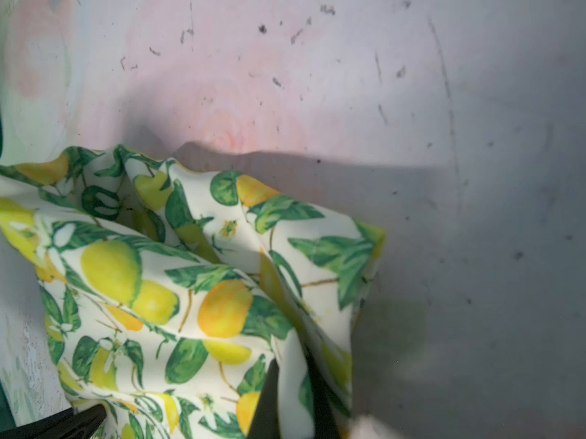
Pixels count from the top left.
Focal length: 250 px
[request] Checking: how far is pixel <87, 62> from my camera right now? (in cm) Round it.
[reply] 16 centimeters
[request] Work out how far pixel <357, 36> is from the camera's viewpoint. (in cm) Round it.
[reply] 8 centimeters
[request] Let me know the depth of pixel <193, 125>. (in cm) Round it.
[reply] 12 centimeters
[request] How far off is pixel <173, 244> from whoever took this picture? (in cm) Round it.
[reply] 11 centimeters
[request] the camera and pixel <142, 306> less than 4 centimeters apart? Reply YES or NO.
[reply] NO
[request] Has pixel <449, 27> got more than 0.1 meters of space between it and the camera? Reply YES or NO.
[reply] NO
